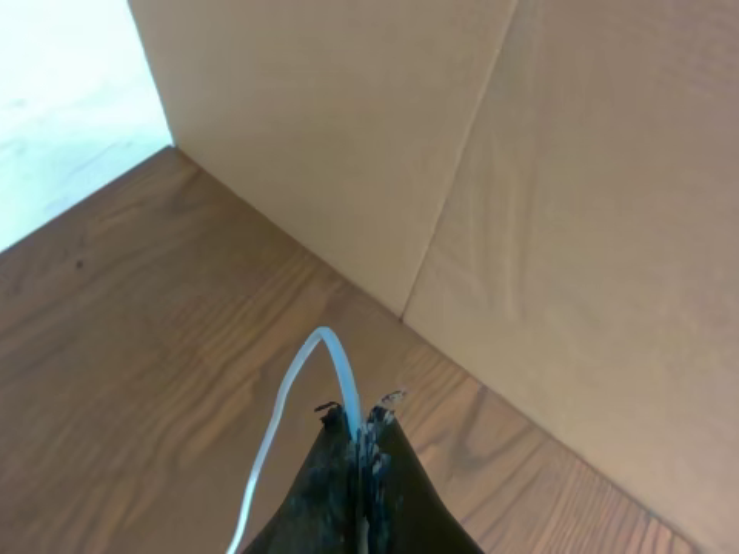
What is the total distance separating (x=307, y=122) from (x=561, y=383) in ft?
1.117

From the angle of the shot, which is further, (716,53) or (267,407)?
(267,407)

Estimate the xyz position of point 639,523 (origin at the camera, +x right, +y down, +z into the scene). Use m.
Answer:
(0.273, 0.250, 0.513)

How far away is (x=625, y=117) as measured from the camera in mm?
273

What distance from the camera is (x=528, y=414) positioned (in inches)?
21.75

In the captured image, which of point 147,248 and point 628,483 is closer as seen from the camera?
point 628,483

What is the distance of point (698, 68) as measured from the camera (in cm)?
23.7

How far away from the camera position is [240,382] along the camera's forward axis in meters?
0.536

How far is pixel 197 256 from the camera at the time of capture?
0.611 metres

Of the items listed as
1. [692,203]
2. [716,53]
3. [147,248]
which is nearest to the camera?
[716,53]

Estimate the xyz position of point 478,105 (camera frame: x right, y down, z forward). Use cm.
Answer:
(7.1, -11.2, 32.9)

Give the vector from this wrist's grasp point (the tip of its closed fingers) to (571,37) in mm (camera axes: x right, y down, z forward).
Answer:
(110, -160, 168)

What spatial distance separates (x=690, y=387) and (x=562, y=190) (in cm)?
18.1

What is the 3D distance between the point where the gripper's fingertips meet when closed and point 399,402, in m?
0.465

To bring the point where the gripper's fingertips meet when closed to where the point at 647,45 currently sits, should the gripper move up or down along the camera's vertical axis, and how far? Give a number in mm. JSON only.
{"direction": "up", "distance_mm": 146}

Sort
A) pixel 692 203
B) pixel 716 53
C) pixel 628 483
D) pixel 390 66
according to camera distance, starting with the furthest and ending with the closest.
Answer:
pixel 628 483 → pixel 390 66 → pixel 692 203 → pixel 716 53

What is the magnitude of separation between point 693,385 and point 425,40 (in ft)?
1.014

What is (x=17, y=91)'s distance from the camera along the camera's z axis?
0.488 metres

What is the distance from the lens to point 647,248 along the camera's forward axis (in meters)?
0.320

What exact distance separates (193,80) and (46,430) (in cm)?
39.7

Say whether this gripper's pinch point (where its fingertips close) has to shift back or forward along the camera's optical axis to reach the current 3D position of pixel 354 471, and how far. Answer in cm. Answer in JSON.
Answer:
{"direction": "back", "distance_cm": 2.0}

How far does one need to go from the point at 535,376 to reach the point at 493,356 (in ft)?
0.147

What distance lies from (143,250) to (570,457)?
0.546 meters

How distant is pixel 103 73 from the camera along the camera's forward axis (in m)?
0.554

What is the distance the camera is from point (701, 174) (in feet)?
0.880

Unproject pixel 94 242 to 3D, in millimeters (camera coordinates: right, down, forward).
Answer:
(-341, -43, 603)
